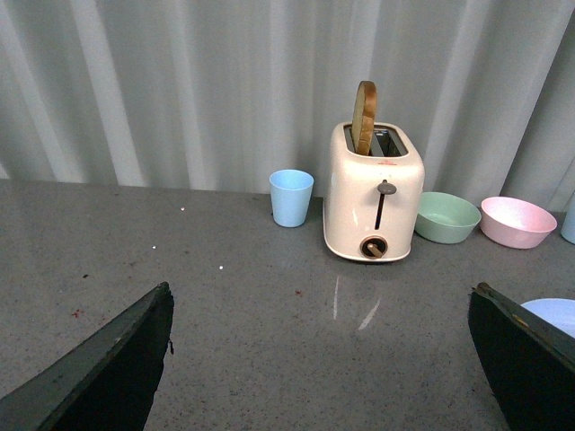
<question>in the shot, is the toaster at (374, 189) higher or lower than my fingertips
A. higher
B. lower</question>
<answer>A. higher</answer>
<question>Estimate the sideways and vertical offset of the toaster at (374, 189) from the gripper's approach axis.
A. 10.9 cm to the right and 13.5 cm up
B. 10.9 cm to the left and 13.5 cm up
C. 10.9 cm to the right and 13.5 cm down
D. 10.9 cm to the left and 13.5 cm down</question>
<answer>C. 10.9 cm to the right and 13.5 cm down</answer>
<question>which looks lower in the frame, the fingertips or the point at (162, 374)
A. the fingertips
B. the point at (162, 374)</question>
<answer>B. the point at (162, 374)</answer>
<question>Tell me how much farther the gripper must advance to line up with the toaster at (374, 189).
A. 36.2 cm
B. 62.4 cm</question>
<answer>A. 36.2 cm</answer>
